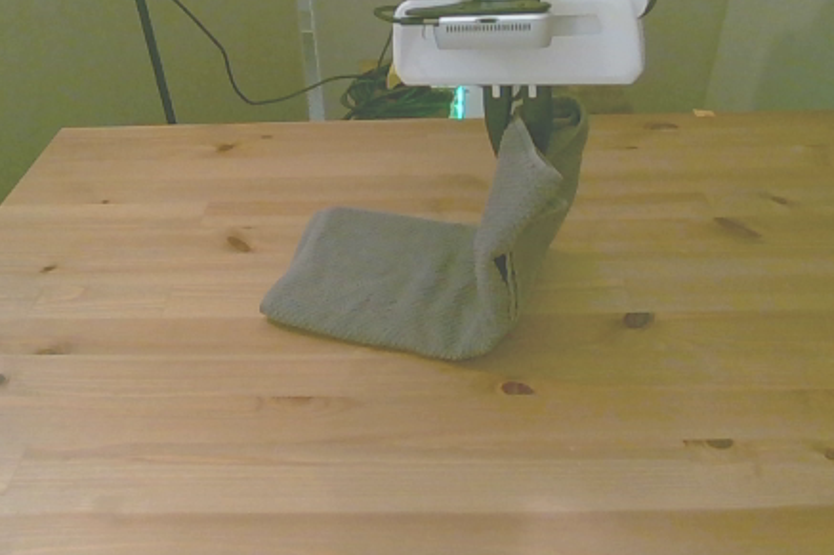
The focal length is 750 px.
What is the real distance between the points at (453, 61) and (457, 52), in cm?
0.9
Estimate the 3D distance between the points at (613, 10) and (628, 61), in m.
0.04
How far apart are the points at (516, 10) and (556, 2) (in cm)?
3.0
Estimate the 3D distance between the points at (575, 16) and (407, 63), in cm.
14.2
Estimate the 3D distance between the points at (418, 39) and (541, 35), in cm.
10.0
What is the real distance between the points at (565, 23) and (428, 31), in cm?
11.1
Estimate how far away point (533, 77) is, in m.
0.59
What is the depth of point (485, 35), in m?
0.59
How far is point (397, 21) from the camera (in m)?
0.61
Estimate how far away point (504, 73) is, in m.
0.60
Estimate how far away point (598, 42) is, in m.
0.56
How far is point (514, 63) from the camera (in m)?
0.59
